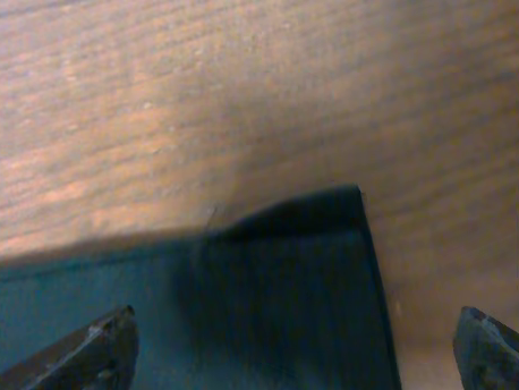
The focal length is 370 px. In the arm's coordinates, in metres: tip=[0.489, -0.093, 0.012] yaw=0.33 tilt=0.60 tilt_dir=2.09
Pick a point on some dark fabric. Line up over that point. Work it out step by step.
Dark fabric: pixel (254, 296)
Spot straight below the gripper: (303, 324)
Error right in the image ≈ -0.016 m
Error up in the image ≈ 0.009 m
Image right, in the arm's axes = (cos(yaw), sin(yaw)) = (cos(0.33), sin(0.33)) = (0.946, 0.324)
Image up, in the arm's axes = (-sin(yaw), cos(yaw)) = (-0.324, 0.946)
Move = error right · image right + error up · image up = -0.016 · (0.946, 0.324) + 0.009 · (-0.324, 0.946) = (-0.018, 0.003) m
Goal = tip + move = (0.489, -0.093) + (-0.018, 0.003) = (0.471, -0.090) m
Length of the move = √((-0.018)² + 0.003²) = 0.018 m
Lined up before the move (within 0.02 m)? 0.018 < 0.02, so yes
